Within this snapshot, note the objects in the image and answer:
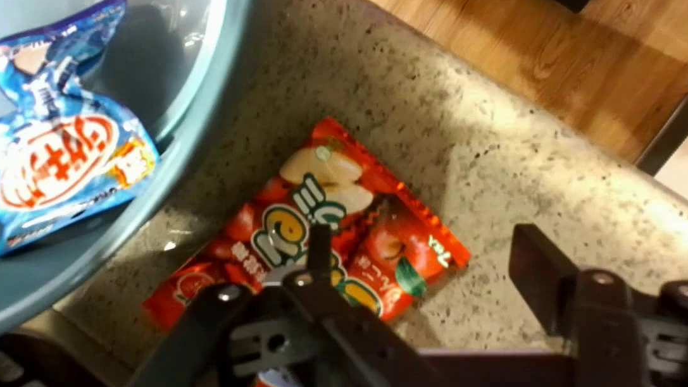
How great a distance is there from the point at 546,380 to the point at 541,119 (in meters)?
0.165

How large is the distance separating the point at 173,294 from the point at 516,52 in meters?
0.993

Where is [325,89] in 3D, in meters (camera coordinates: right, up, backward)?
(-0.010, 0.053, -0.240)

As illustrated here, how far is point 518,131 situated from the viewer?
8.92 inches

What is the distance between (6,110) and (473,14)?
98.6 centimetres

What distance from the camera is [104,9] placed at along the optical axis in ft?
0.684

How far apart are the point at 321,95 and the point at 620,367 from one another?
18.7 cm

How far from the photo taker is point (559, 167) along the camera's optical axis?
0.737 feet

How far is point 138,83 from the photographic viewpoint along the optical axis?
0.231 m

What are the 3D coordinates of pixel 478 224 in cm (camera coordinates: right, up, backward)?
(6.7, -1.6, -23.2)

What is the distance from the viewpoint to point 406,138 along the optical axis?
9.26 inches

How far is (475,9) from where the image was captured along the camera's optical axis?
40.97 inches

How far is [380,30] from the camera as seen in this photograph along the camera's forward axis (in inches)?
9.18

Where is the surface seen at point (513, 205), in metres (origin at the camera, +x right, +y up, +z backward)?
(0.083, -0.006, -0.229)

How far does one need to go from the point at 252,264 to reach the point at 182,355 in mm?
143

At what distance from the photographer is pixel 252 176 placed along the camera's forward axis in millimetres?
249

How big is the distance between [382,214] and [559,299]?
100 millimetres

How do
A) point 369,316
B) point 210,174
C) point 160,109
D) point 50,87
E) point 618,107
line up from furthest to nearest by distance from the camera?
point 618,107 > point 210,174 > point 160,109 > point 50,87 > point 369,316

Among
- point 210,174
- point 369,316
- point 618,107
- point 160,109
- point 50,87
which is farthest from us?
point 618,107

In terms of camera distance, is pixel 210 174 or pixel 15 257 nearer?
pixel 15 257

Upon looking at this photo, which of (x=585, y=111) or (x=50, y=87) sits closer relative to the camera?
(x=50, y=87)

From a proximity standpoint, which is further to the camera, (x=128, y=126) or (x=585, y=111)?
(x=585, y=111)

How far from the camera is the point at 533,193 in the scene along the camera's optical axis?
22.7 centimetres
